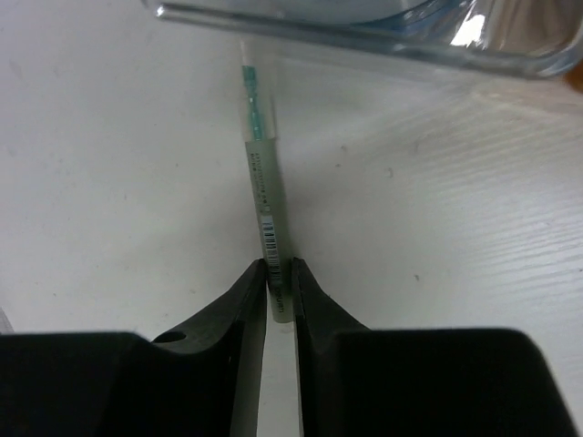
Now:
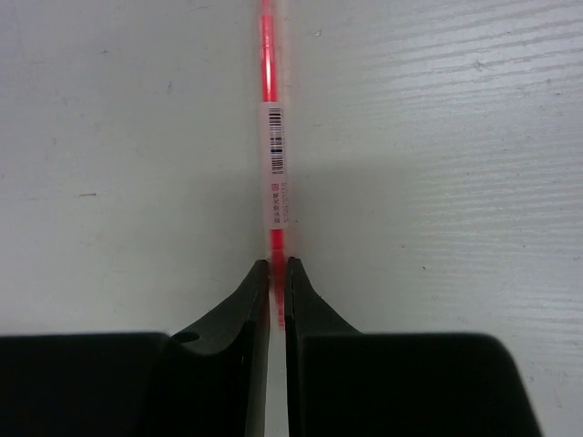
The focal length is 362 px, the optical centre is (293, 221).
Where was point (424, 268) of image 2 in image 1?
[55, 294]
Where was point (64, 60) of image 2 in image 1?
out of view
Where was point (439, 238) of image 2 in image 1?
[52, 272]
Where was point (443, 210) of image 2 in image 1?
[44, 253]
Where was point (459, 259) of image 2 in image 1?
[70, 284]
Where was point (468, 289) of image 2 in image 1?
[86, 303]
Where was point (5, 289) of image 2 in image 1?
out of view
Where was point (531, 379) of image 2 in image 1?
hidden
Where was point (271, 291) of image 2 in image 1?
on the gripper
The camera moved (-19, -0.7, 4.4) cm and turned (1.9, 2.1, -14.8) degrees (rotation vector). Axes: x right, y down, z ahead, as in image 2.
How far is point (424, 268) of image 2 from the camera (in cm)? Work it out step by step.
Match in image 1: (55, 294)
Lens distortion: small
With the camera's turn undone = (55, 294) rotated by (-1.9, -2.1, 14.8) degrees = (22, 241)
Parallax in x = 22 - 424 = -402 px
Pixels from centre = 22 - 293 = -271 px
Depth = (focal length · move right - pixels from centre · move ahead) / parallax = (362 · (-19) - (-271) · 4.4) / (-402) = (-6878 - (-1192.4)) / (-402) = -5685.6 / (-402) = 14.1 cm
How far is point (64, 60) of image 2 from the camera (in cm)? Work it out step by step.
Match in image 1: out of view, so can't triangulate
Estimated depth ≈ 15.8 cm
